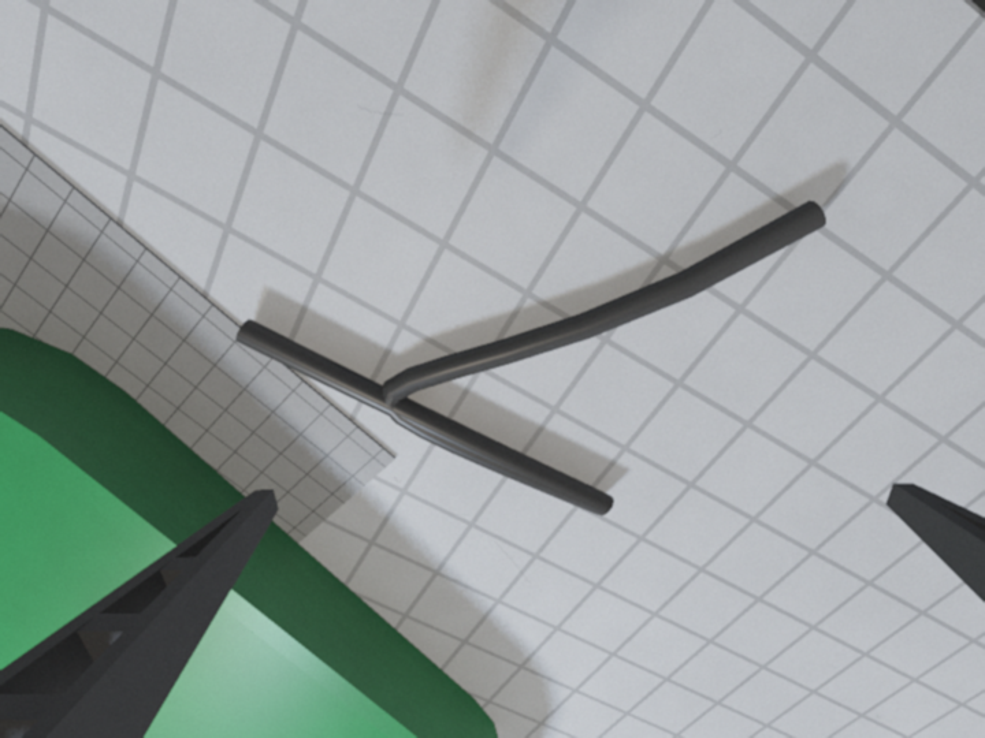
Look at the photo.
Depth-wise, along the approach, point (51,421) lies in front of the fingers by 2.6 cm.
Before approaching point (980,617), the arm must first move 13.6 cm to the right and 7.6 cm down.
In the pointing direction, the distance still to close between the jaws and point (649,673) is 4.4 cm.
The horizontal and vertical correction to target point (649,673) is 3.9 cm to the right and 10.8 cm down.
